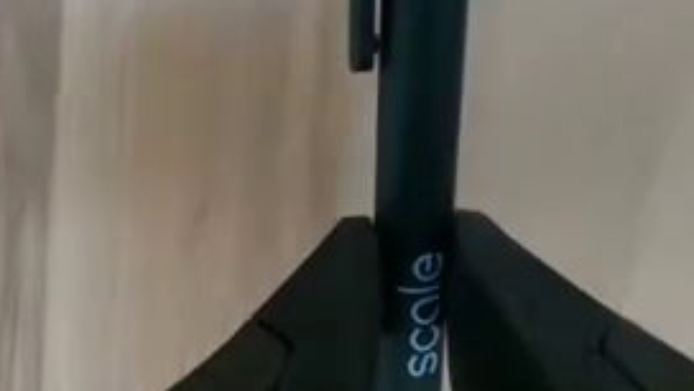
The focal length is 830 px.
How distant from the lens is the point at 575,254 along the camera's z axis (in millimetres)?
125

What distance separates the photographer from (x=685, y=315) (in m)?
0.13

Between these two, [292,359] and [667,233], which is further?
[667,233]

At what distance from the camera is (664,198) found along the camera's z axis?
121 mm

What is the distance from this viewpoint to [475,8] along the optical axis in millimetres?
113

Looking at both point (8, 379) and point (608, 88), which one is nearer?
point (608, 88)

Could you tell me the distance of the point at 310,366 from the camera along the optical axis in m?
0.07

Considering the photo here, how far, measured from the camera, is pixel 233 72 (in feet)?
0.38

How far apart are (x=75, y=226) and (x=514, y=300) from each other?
7.3 cm

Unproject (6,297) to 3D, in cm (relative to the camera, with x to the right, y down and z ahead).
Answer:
(-5.3, 1.6, 13.1)

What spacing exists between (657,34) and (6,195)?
0.320 ft

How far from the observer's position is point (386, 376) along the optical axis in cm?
10.2

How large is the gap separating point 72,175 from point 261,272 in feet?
0.10

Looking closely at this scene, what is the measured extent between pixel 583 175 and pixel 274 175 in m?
0.04

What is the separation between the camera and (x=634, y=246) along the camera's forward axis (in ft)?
0.41

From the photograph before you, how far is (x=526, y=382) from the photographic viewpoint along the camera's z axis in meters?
0.07

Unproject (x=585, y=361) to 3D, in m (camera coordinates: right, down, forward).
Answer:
(0.019, 0.013, 0.068)

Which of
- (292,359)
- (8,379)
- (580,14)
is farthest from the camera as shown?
(8,379)

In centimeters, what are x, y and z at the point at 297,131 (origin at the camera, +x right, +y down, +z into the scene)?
(-0.7, -0.9, 12.0)

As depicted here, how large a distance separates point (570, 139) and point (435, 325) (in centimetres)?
3.6

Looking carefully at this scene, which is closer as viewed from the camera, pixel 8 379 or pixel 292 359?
pixel 292 359

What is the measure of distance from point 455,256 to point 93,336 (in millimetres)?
64

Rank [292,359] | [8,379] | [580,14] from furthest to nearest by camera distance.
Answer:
[8,379] → [580,14] → [292,359]
